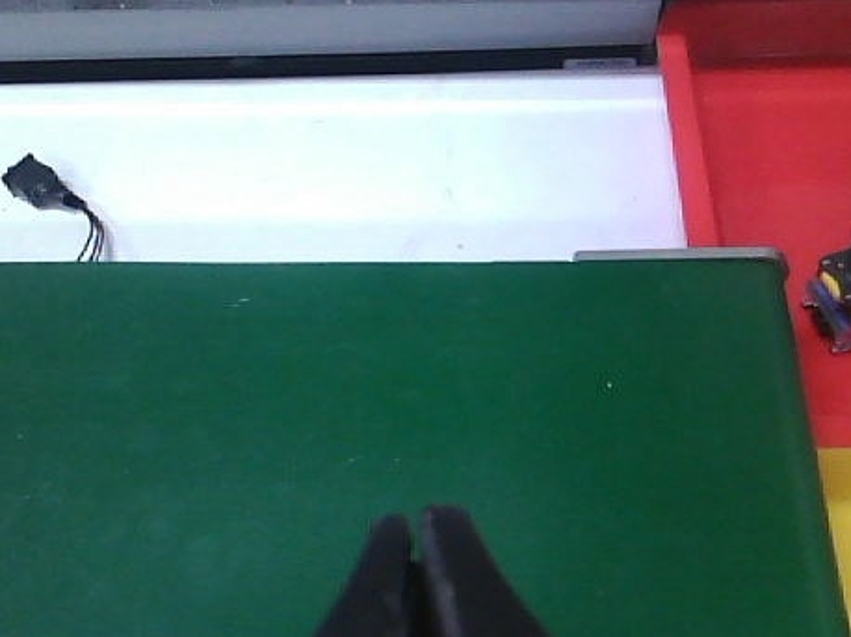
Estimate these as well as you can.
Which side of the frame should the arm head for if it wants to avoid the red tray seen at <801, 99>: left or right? left
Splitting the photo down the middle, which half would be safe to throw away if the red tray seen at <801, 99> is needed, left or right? left
